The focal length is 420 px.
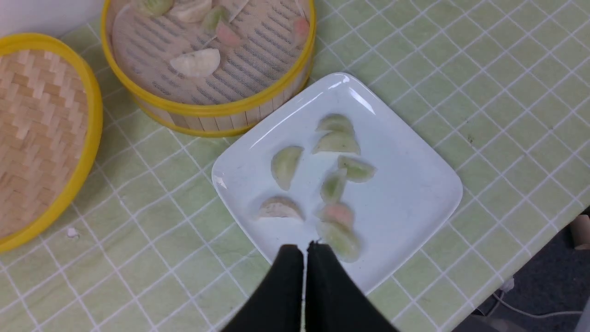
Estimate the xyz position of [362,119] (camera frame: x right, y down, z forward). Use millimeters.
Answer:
(84, -66, 532)

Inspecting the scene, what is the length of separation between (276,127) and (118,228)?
219 millimetres

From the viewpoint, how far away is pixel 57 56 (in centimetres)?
48.1

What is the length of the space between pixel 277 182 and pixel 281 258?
0.390 meters

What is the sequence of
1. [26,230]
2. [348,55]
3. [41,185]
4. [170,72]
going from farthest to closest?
[348,55]
[170,72]
[41,185]
[26,230]

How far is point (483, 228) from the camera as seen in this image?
0.495m

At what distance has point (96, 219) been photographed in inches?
18.98

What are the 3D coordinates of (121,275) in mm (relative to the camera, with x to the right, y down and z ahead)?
(-194, 116, 462)

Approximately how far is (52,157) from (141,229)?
0.412 feet

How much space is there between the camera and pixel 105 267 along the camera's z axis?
465mm

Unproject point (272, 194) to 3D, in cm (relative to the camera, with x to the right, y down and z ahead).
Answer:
(-3.0, 2.8, 49.3)

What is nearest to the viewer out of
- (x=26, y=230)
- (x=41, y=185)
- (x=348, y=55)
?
(x=26, y=230)

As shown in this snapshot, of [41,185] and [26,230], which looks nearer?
[26,230]

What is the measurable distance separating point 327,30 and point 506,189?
313 millimetres

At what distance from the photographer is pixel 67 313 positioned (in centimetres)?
44.8

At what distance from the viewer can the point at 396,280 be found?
47.2 cm

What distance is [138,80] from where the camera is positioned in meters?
0.488

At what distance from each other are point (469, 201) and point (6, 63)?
1.924ft

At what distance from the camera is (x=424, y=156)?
1.669 ft

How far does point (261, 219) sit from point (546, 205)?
0.345 m

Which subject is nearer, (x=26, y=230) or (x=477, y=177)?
(x=26, y=230)

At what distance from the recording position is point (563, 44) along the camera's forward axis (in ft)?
1.920

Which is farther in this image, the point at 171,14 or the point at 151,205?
the point at 171,14
